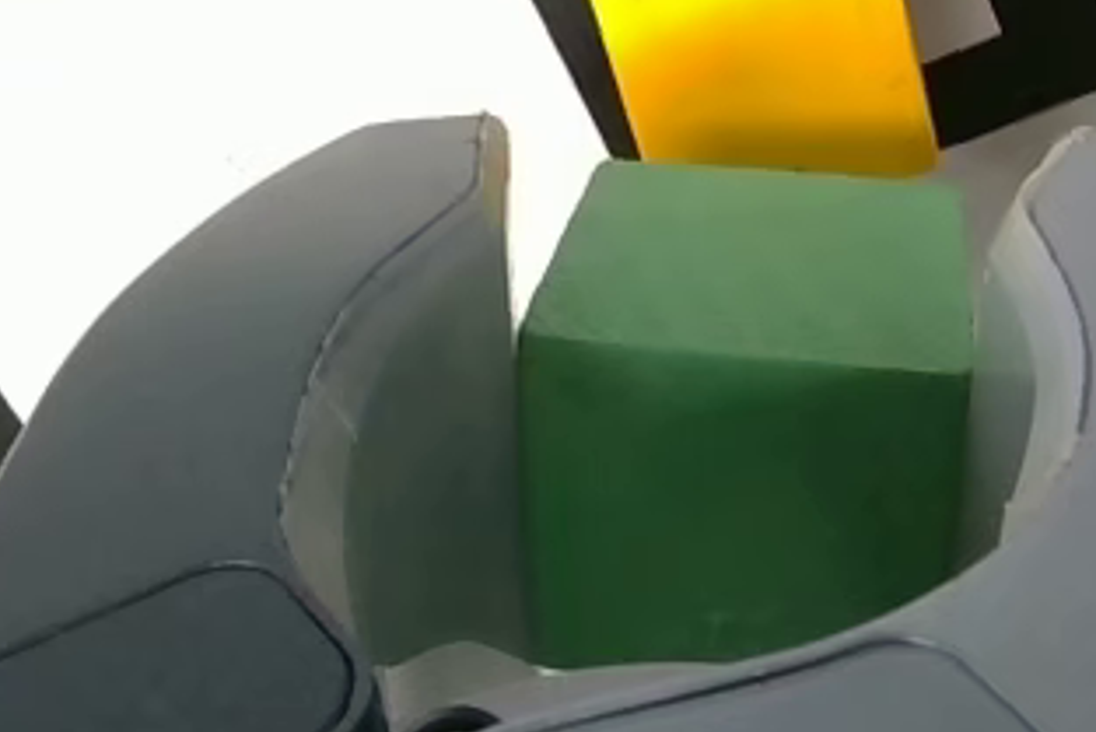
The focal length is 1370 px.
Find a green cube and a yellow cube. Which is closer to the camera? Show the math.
Green cube: at (747, 334), depth ≈ 11.9 cm
Yellow cube: at (747, 1), depth ≈ 18.4 cm
Compare the depths: 11.9 < 18.4
Closer: green cube
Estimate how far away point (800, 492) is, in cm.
11.8
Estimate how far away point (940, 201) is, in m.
0.137
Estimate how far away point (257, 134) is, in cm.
29.8
